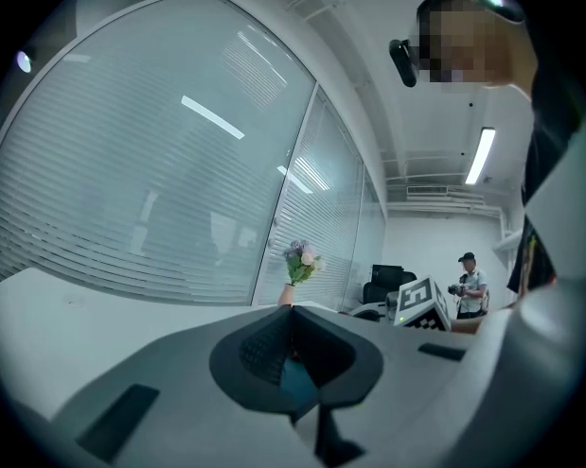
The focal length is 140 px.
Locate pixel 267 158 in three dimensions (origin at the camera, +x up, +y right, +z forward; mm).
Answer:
(331, -111, 575)

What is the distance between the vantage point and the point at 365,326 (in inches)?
2.65

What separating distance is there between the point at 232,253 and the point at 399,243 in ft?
11.73

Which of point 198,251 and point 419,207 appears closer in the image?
point 198,251

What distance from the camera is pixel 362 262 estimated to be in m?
1.71

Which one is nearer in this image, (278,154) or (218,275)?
(218,275)

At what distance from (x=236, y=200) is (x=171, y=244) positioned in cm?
26.1

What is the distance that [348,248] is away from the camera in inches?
51.76

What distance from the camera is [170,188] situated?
0.33m

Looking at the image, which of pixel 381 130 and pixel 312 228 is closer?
pixel 312 228

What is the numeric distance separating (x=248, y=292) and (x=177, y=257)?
1.005 feet

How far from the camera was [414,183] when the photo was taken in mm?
2632

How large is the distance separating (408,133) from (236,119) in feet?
9.42

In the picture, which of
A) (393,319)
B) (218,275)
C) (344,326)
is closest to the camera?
(344,326)

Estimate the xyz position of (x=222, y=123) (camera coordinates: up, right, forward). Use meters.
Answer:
(0.408, -0.255, 0.415)

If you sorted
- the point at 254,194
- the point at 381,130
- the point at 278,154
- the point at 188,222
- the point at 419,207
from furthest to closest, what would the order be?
the point at 419,207, the point at 381,130, the point at 278,154, the point at 254,194, the point at 188,222

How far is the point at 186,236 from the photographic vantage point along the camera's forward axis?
1.249ft

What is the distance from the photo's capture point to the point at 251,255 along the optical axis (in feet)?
1.83

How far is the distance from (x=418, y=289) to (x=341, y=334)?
0.628ft

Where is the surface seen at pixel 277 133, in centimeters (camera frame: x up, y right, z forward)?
(48.1, -7.1, 60.1)

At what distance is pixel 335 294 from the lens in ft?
3.92

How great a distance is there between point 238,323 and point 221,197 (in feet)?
1.56

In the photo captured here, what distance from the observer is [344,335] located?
2.54 inches
